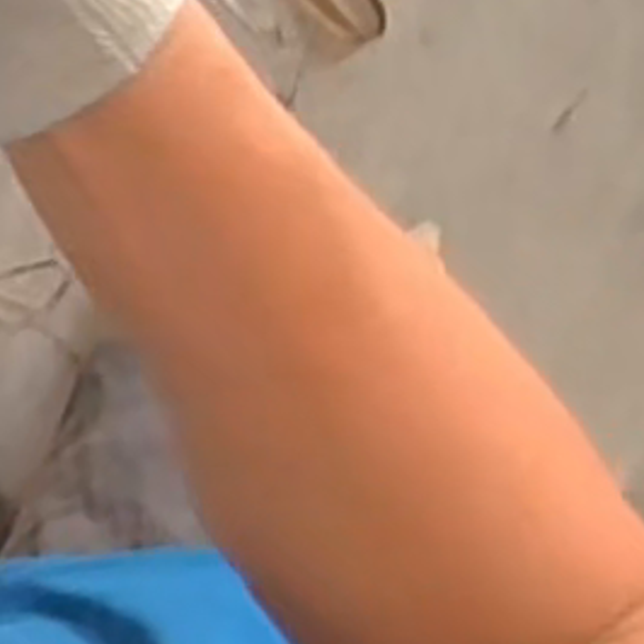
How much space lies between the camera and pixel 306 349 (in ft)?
0.963

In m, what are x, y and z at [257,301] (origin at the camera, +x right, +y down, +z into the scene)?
(-0.012, -0.004, 0.288)

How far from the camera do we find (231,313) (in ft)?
0.949

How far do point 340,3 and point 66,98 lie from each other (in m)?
0.992

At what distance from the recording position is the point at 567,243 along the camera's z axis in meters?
1.276

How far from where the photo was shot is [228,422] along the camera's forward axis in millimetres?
304

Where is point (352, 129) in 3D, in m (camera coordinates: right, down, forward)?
(0.025, -0.156, 1.254)

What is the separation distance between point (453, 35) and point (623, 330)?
0.921 feet

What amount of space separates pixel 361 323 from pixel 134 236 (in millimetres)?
47

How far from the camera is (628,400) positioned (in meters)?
1.308

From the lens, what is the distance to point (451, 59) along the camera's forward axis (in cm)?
125.0

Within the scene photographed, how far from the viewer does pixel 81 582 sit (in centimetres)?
50.1

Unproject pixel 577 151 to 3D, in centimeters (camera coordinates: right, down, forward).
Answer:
(20.7, -13.9, 126.3)

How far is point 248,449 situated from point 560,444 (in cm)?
6.7

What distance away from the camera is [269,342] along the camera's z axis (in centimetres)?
29.1

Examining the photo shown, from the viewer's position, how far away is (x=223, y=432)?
0.305 metres
